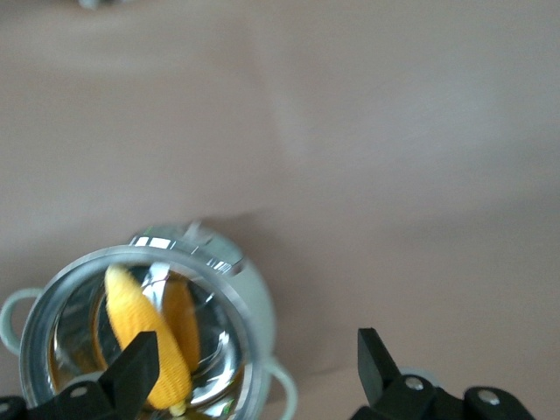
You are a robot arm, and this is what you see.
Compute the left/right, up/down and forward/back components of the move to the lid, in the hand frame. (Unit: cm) left by 21.4 cm, down by 10.4 cm, forward by 18.3 cm
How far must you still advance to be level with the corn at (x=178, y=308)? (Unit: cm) 18.3 cm
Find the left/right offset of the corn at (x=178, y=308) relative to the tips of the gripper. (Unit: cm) left by 9.6 cm
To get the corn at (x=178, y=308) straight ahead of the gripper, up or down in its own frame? down
